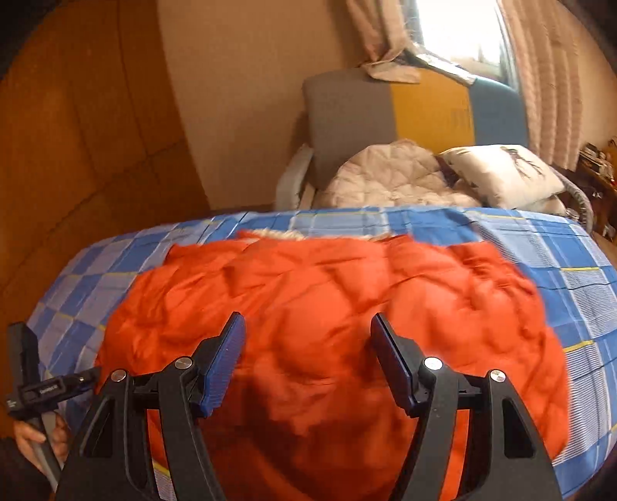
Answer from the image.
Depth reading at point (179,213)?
About 137.4cm.
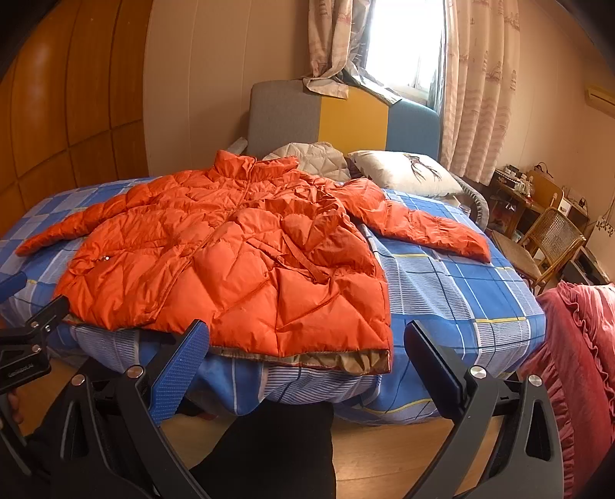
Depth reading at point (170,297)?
About 18.9cm.
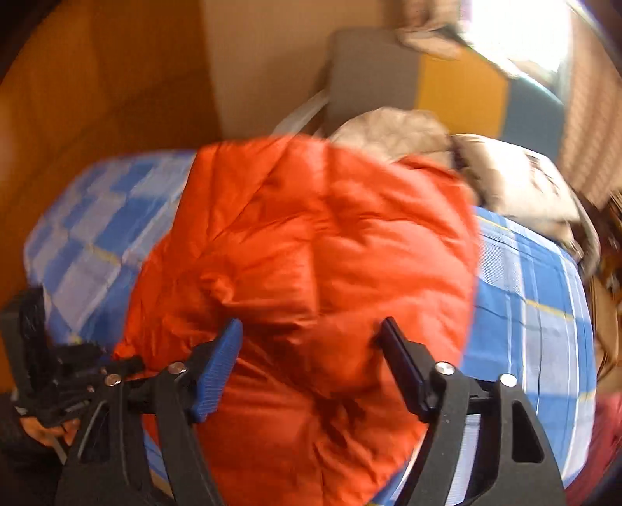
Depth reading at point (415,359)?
About 8.0cm.
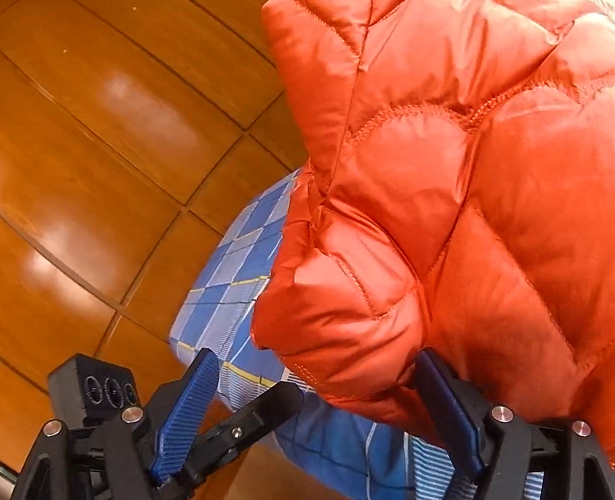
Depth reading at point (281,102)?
About 120.1cm.
